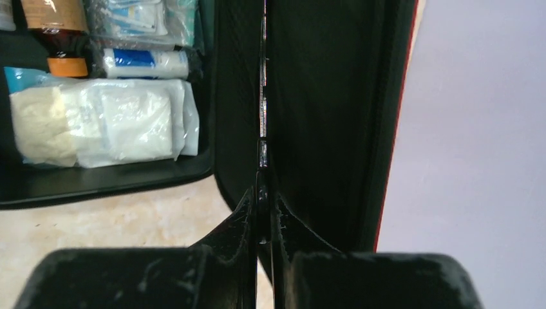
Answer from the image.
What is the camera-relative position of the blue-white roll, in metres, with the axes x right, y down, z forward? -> (-0.131, -0.095, 0.283)
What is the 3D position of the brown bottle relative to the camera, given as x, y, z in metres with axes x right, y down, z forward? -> (-0.183, -0.117, 0.231)
